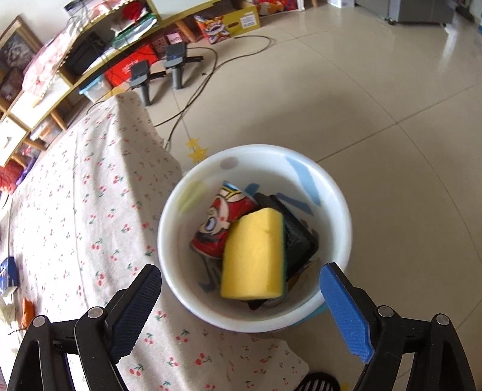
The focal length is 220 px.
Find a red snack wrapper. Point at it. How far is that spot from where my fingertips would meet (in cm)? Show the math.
Where the fingertips would meet: at (243, 261), depth ≈ 12.9 cm
Red snack wrapper: at (220, 223), depth ≈ 24.1 cm
Ahead = object depth − fingertip depth = 24.1 − 12.9 = 11.2 cm
Right of the fingertips ≈ -2.5 cm
Down from the fingertips ≈ -1.3 cm
Total distance = √(ahead² + right² + down²) = √(11.2² + (-2.5)² + (-1.3)²) = 11.5 cm
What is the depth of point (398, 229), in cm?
45.6
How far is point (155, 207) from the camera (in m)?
0.257
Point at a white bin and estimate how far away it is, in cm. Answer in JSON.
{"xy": [331, 192], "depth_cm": 20.3}
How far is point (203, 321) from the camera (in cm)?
20.3
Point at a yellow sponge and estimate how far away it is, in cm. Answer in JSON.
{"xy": [253, 256], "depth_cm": 20.7}
